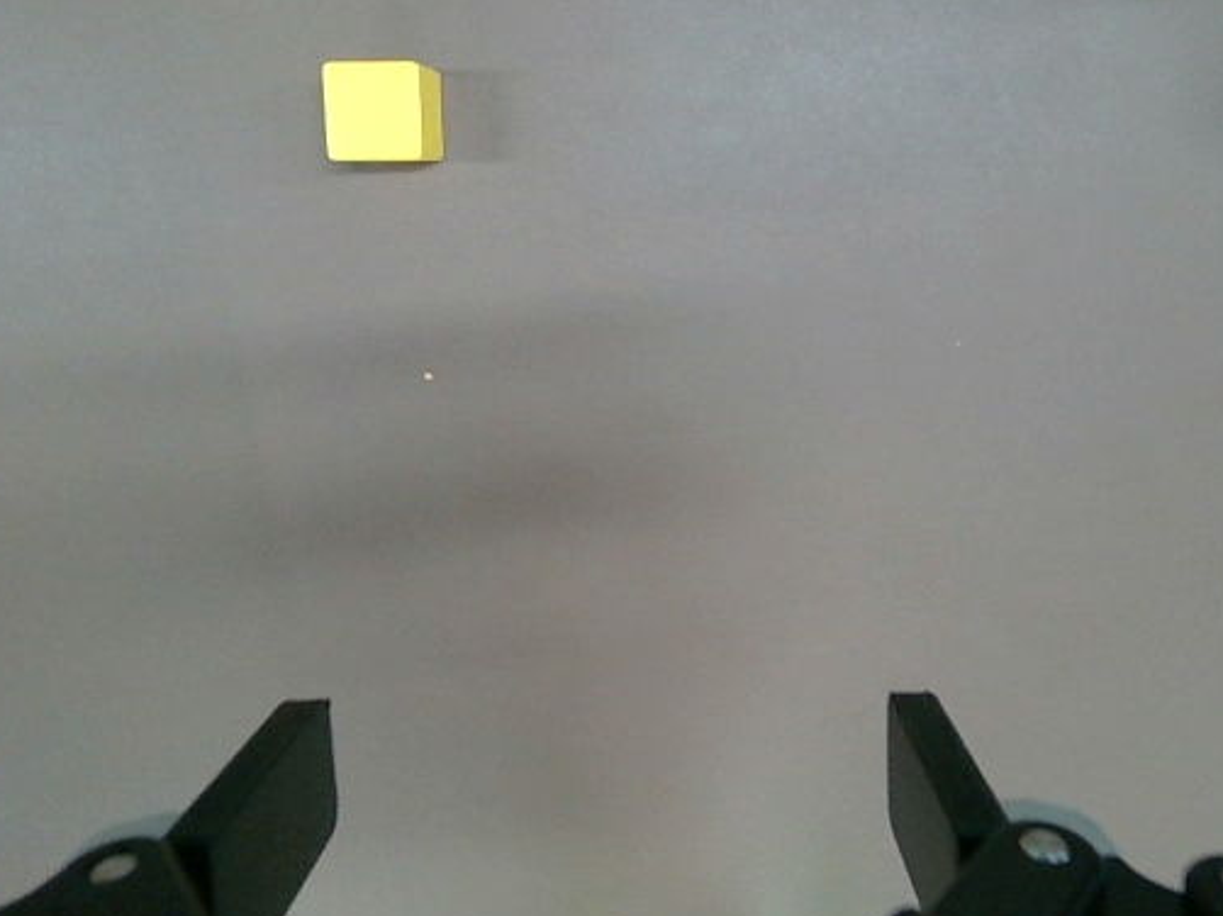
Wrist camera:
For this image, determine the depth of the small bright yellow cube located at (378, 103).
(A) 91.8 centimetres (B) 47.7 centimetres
(B)
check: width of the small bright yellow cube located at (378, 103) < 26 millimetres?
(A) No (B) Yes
(A)
